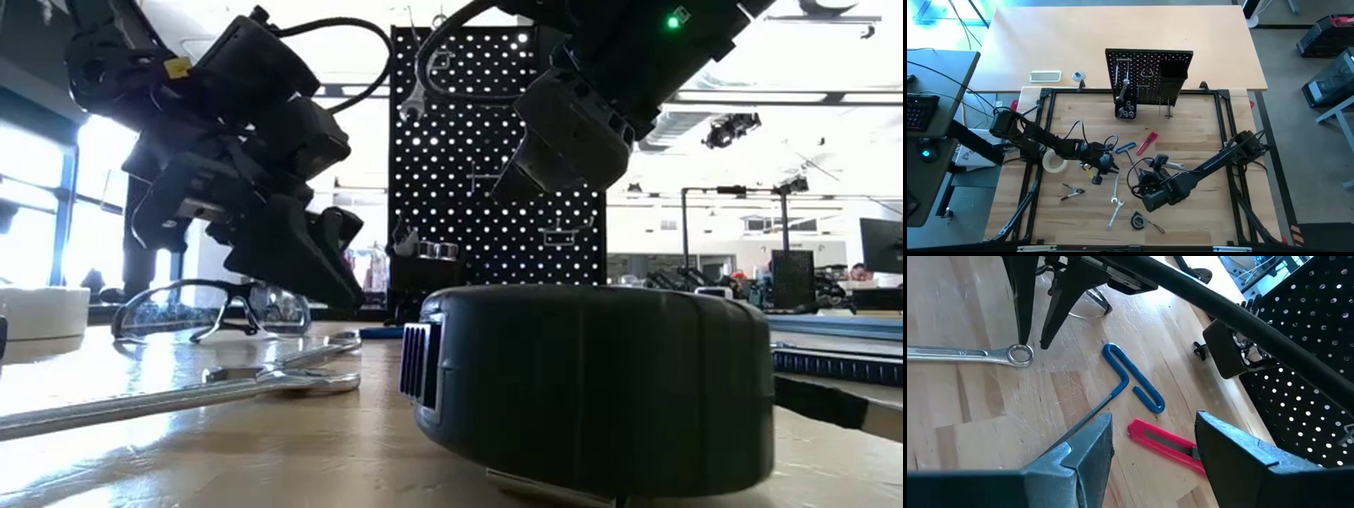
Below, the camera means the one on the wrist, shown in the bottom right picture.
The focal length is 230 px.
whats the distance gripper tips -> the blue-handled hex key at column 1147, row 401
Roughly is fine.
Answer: Something like 16 centimetres.
